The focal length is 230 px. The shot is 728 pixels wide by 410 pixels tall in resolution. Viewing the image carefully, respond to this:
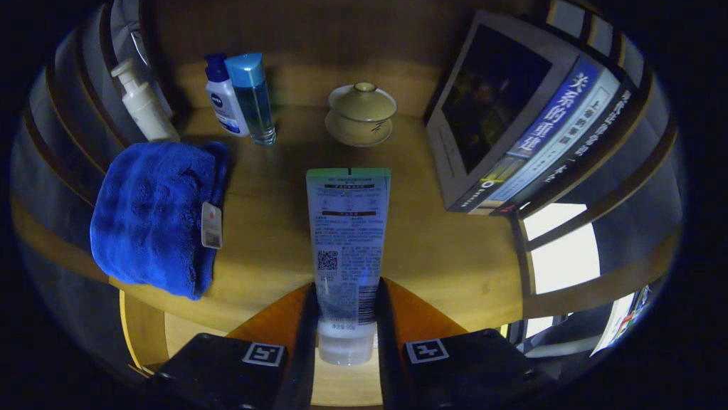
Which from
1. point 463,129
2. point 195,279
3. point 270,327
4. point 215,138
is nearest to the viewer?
point 270,327

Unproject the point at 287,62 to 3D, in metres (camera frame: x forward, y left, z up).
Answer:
(0.246, 0.100, 0.219)

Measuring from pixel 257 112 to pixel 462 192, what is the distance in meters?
0.25

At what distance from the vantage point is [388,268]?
230 millimetres

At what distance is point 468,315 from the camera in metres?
0.21

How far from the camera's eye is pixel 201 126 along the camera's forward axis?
0.29 m

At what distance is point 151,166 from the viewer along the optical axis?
170 mm

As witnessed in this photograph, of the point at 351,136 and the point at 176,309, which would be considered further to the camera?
the point at 351,136

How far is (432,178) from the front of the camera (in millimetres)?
293

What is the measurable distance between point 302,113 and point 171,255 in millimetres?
287

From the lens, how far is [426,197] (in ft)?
0.91

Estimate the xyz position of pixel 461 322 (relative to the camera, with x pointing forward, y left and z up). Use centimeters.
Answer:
(20.7, -10.8, -14.7)

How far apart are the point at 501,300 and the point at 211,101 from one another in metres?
0.46

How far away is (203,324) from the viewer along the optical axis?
167mm

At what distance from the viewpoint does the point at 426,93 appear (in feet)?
0.99

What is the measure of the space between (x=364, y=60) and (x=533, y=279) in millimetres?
385

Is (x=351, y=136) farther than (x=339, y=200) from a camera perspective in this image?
Yes

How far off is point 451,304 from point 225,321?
9.18 inches

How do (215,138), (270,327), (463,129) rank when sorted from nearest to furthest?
(270,327)
(463,129)
(215,138)

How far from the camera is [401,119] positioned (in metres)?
0.34

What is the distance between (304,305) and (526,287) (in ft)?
0.89

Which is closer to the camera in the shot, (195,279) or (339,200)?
(339,200)

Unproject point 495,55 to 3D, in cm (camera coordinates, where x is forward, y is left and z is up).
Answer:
(14.5, -12.7, 15.4)
